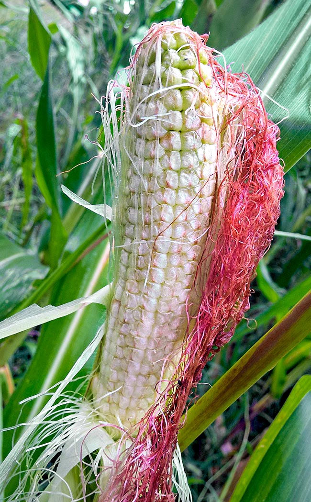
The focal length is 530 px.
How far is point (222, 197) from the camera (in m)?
0.234
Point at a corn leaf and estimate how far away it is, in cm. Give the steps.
Location: (49, 170)
Endpoints: (47, 68), (56, 265)
Span in pixels = √((56 - 47)² + (265 - 68)²) = 197 px
True span ≈ 15.4 cm
Depth = focal length × true span / span in pixels = 530 × 15.4 / 197 = 41.4 cm
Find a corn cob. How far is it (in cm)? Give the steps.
Location: (158, 221)
Endpoints: (128, 426), (185, 31)
Span in pixels = √((185 - 128)² + (426 - 31)²) = 399 px
True span ≈ 17.3 cm
Depth = focal length × true span / span in pixels = 530 × 17.3 / 399 = 23.0 cm
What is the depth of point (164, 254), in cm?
23.2
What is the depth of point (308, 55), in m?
0.306
